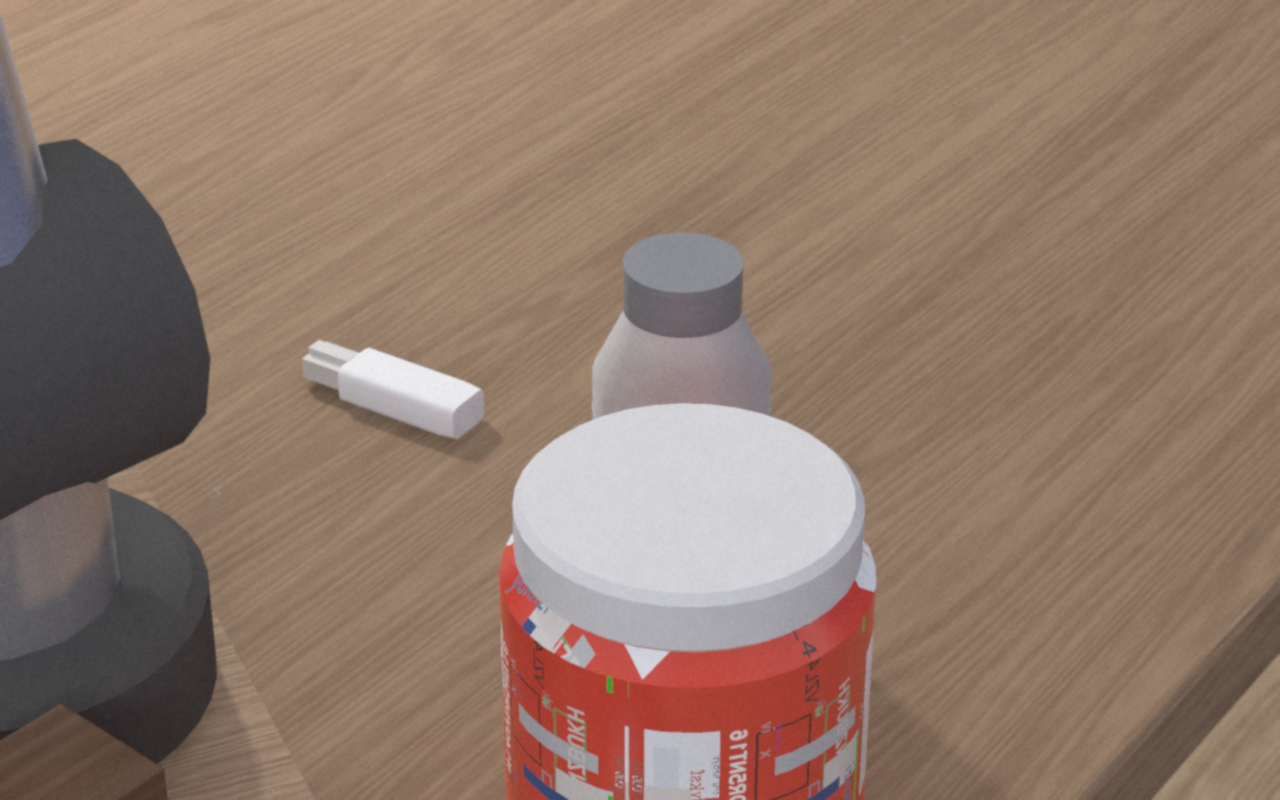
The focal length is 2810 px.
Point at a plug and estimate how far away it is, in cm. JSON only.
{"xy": [396, 388], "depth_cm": 82.2}
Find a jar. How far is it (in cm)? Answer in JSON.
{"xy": [686, 613], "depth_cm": 56.6}
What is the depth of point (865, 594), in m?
0.597
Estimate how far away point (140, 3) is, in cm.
107.3
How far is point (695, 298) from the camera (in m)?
0.688
